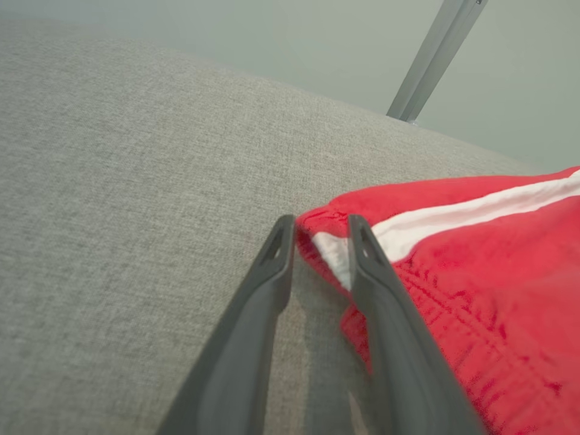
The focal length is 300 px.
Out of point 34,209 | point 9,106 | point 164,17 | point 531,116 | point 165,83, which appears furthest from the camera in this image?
point 531,116

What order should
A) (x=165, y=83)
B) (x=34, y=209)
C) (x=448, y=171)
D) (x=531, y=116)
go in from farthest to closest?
(x=531, y=116) → (x=448, y=171) → (x=165, y=83) → (x=34, y=209)

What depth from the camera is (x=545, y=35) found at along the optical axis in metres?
0.439

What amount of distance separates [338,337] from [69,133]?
0.149 meters

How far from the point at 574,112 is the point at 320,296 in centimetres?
72.5

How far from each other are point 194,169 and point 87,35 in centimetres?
16.7

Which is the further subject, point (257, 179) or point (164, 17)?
point (164, 17)

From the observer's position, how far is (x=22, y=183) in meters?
0.117

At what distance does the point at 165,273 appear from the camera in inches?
4.20

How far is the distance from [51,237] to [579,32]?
0.724 metres

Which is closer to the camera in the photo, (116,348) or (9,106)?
(116,348)

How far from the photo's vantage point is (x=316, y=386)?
94 millimetres

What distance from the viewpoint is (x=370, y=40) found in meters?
0.469

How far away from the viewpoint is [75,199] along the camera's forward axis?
117mm

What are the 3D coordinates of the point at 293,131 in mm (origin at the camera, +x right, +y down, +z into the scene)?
(2, -56, 191)

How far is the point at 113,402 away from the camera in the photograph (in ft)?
0.264

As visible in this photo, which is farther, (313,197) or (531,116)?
(531,116)

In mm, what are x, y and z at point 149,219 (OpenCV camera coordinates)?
(-55, 1, 120)

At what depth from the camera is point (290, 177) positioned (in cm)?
15.7

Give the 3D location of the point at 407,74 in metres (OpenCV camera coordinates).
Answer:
(0.209, -0.256, 0.504)

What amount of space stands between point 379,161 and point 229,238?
0.120 m

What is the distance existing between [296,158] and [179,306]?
0.336ft

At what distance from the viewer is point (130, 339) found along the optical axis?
0.299ft
